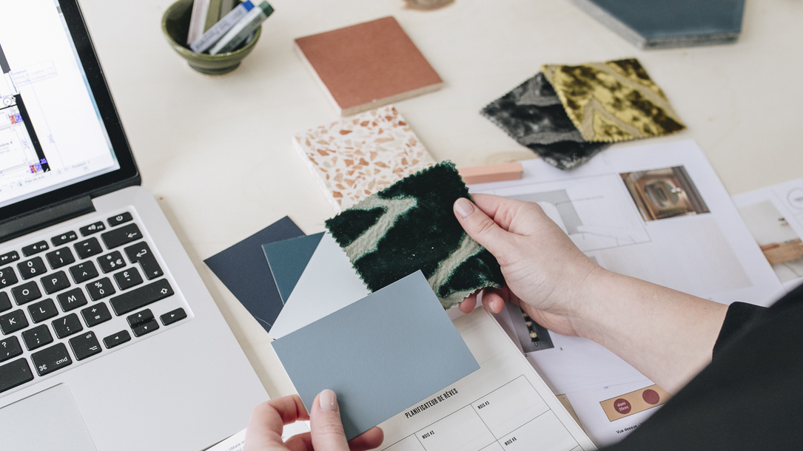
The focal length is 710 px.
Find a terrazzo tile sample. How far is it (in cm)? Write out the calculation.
Location: (362, 155)
Opposite edges: (308, 165), (420, 143)
Apparent size = √((420 − 308)² + (165 − 143)²) = 114 px
Actual size ≈ 7.8 cm
Distance from the camera = focal length × actual size ÷ apparent size = 710 × 7.8 ÷ 114 = 48.6 cm
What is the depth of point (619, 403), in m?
0.42
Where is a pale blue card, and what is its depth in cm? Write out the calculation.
Location: (378, 353)
Opposite edges: (291, 376), (458, 333)
Apparent size = √((458 − 291)² + (376 − 333)²) = 172 px
Actual size ≈ 9.2 cm
Distance from the camera = focal length × actual size ÷ apparent size = 710 × 9.2 ÷ 172 = 38.0 cm
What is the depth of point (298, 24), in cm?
56.3
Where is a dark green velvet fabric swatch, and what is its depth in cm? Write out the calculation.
Location: (416, 236)
Opposite edges: (343, 212), (501, 272)
Apparent size = √((501 − 343)² + (272 − 212)²) = 169 px
Actual size ≈ 10.1 cm
Distance from the camera = focal length × actual size ÷ apparent size = 710 × 10.1 ÷ 169 = 42.4 cm
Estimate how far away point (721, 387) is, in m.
0.26
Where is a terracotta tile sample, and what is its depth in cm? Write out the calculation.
Location: (368, 65)
Opposite edges: (297, 50), (439, 77)
Apparent size = √((439 − 297)² + (77 − 50)²) = 145 px
Actual size ≈ 10.9 cm
Distance from the camera = focal length × actual size ÷ apparent size = 710 × 10.9 ÷ 145 = 53.4 cm
